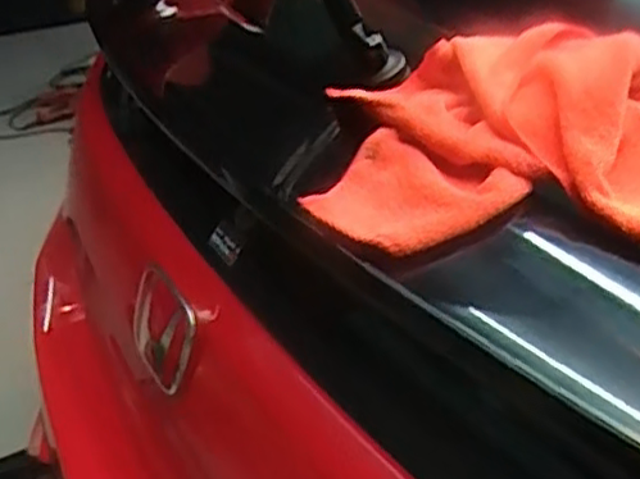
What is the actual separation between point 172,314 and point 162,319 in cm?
1.6

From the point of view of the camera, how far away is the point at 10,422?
1.851 meters

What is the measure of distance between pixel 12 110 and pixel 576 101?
79.81 inches

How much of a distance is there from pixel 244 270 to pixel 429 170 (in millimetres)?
239

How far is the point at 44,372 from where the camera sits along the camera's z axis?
44.55 inches

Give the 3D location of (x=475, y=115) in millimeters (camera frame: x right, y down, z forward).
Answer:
(98, -78, 499)

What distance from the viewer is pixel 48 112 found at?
2.154m

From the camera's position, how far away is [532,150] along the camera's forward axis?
462 millimetres

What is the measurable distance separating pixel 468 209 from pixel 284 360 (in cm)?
20.4

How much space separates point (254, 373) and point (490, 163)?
27.9 centimetres

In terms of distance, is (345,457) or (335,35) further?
(335,35)

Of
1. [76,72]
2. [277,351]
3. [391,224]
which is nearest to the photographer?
[391,224]

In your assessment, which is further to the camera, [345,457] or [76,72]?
[76,72]

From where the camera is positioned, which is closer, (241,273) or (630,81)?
(630,81)

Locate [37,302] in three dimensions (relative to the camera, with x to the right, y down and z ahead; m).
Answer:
(-0.380, 0.086, 1.082)

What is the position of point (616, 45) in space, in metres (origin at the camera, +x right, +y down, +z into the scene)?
(0.179, -0.118, 0.479)

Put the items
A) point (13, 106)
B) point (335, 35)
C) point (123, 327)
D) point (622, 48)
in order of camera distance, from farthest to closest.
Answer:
point (13, 106) → point (123, 327) → point (335, 35) → point (622, 48)

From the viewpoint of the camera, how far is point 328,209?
1.412ft

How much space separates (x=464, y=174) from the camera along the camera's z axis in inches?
17.80

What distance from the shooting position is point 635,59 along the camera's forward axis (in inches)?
18.73

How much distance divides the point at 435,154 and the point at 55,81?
1689 mm

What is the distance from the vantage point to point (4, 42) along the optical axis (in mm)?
1622

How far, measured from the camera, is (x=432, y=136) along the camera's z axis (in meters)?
0.473
